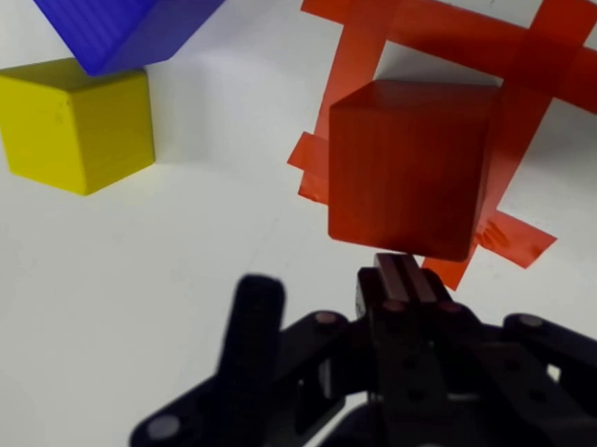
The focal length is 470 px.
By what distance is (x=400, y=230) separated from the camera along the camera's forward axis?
6.20 inches

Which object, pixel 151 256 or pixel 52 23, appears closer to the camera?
pixel 52 23

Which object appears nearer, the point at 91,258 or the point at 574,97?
the point at 574,97

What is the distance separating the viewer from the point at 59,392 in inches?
16.45

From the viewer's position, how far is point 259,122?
0.725 ft

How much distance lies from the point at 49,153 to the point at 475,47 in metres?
0.185

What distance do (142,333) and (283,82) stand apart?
212 mm

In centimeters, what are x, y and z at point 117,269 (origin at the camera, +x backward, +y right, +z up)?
(-31.2, -11.9, -3.1)

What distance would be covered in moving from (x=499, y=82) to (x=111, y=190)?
0.217m

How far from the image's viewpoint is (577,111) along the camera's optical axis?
166 millimetres

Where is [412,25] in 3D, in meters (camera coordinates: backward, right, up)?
(-0.177, 0.043, 0.074)

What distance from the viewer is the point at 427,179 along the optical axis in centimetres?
14.6

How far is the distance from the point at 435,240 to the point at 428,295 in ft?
0.089

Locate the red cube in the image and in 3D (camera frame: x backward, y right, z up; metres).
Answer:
(406, 170), at (-0.148, 0.034, 0.017)

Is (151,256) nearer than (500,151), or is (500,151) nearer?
(500,151)

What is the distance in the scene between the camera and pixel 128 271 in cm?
30.8

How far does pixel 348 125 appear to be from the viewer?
0.494ft

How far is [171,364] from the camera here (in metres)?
0.331
